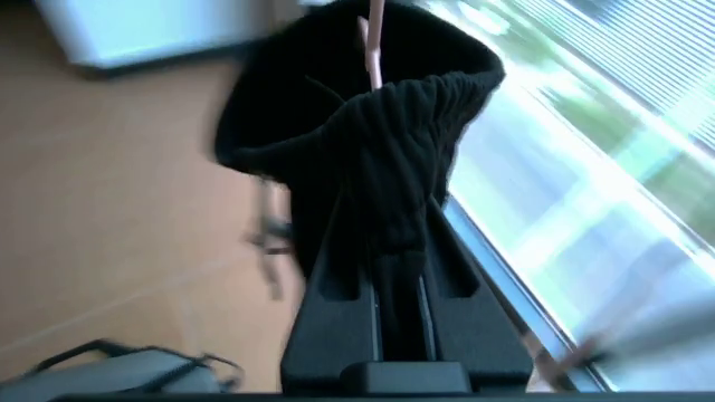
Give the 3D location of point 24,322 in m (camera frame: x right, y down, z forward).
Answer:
(-0.993, 0.356, 1.060)

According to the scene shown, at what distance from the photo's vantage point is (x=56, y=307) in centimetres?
109.7

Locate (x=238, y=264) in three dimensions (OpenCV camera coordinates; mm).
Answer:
(-404, 211, 1245)

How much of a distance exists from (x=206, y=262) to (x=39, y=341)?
1.640 feet

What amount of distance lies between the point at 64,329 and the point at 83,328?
52mm

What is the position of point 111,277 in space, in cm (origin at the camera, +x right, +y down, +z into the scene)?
(-80.3, 24.4, 116.8)

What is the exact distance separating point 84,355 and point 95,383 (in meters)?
0.13

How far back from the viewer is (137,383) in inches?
31.68

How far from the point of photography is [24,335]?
104.3 centimetres

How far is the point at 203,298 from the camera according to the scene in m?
1.17

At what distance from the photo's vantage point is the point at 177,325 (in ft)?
3.67

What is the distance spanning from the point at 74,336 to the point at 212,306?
15.69 inches

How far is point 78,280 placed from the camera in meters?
1.15

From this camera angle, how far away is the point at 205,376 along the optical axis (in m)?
0.83

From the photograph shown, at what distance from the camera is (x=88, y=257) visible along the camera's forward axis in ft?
3.91

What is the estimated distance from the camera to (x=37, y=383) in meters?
0.78
